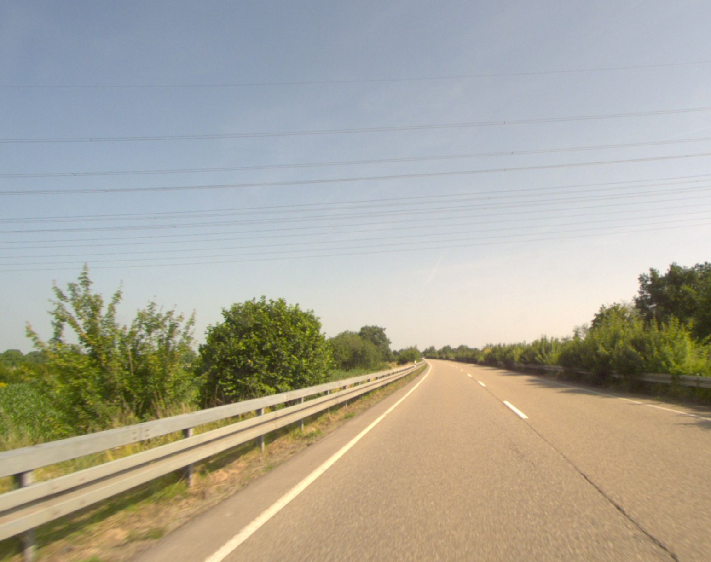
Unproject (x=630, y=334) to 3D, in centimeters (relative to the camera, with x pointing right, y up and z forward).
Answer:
(1087, -195, 1465)

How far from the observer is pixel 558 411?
34.1 feet

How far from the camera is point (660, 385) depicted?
11.6 meters

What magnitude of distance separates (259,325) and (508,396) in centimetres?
923

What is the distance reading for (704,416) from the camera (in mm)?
8292

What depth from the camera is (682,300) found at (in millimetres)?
51059

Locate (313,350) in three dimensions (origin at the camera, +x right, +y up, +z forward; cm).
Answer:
(-134, -242, 1484)

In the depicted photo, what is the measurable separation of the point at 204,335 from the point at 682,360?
14.9 m

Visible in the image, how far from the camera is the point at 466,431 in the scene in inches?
337

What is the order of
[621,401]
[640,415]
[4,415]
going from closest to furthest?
[640,415] < [621,401] < [4,415]

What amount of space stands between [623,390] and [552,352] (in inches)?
542

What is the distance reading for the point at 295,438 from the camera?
898 cm

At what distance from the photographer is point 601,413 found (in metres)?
9.56

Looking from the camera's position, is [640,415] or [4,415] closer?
[640,415]

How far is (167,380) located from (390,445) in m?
5.26

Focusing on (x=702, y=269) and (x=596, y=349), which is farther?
(x=702, y=269)

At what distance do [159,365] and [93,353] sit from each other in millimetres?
1244

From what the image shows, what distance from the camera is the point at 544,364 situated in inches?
1073

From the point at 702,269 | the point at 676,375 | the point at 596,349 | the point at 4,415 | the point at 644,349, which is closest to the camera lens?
the point at 676,375

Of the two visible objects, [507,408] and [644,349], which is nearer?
[507,408]

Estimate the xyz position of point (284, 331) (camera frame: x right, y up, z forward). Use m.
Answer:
(-2.07, -1.62, 13.79)

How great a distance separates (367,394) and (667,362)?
1009cm

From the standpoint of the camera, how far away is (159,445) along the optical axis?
505cm
